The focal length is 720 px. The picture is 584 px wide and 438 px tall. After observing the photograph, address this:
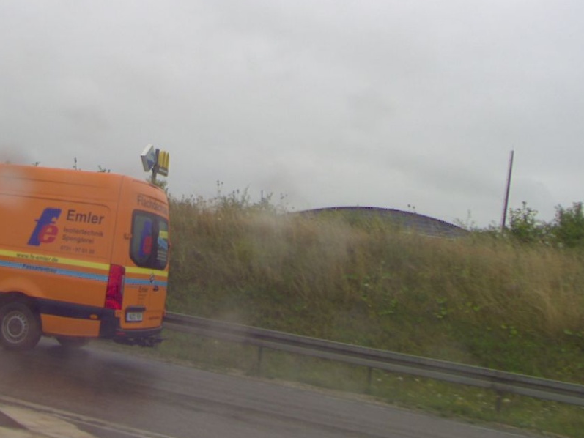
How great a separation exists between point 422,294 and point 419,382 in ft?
9.99

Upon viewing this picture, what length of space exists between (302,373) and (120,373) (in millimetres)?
4408

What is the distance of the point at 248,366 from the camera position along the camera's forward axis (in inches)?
499

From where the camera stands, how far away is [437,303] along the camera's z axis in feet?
57.0

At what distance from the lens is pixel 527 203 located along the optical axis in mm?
28856

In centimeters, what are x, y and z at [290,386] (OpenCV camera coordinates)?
(-4, 247, 1123)

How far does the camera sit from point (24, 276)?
960 centimetres

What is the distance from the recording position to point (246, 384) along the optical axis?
10.6m

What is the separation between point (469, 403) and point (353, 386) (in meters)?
1.80

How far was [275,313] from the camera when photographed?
55.6 ft

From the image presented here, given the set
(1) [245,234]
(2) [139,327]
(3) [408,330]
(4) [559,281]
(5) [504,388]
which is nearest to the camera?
(2) [139,327]

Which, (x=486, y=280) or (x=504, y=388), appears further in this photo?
(x=486, y=280)

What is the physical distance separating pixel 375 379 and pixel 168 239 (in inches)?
237

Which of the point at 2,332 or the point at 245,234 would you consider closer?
the point at 2,332

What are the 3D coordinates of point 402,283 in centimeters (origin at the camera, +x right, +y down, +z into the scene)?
(252, 149, 1793)

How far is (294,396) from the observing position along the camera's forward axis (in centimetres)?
958

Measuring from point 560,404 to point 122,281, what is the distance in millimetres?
9405

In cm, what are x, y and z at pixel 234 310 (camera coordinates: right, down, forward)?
(-135, 207, 1702)

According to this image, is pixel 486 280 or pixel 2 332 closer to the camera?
pixel 2 332

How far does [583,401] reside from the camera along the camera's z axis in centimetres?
1215

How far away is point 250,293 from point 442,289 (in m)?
4.42

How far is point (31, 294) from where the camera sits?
9.56 meters

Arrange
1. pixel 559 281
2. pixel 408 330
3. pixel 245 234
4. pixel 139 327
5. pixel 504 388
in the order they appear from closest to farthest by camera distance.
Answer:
pixel 139 327
pixel 504 388
pixel 408 330
pixel 559 281
pixel 245 234
